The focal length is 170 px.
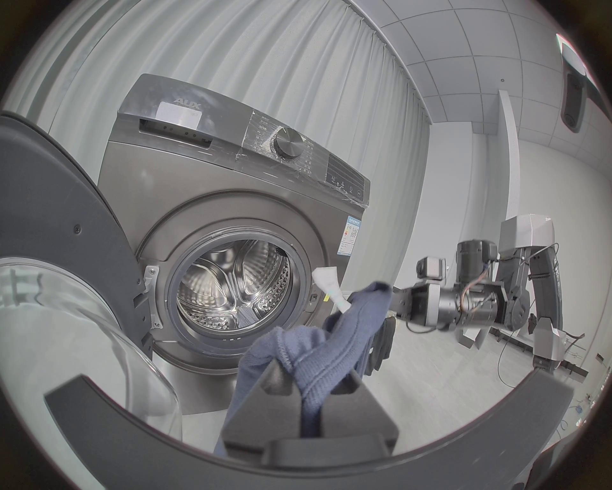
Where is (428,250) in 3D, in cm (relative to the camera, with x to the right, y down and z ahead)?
(171.9, 10.0, 199.0)

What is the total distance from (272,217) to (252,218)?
0.041 meters

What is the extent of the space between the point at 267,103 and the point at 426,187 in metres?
2.398

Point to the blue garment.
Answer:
[318, 358]

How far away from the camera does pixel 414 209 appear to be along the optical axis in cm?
205.2

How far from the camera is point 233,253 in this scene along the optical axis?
1.895ft

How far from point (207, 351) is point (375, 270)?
6.051ft

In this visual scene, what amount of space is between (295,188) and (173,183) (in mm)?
222

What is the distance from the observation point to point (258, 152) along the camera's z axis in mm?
258

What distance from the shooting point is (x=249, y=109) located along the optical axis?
23.4 cm

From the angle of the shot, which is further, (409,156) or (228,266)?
(409,156)

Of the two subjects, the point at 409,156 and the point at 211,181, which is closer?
the point at 211,181

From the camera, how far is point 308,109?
2.828 ft

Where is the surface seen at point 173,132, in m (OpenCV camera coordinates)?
(-0.202, -0.170, 0.180)

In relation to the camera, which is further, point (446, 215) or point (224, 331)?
point (446, 215)

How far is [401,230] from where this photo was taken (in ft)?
6.390

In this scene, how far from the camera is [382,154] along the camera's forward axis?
4.443 ft

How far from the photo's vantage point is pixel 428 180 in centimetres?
201.7
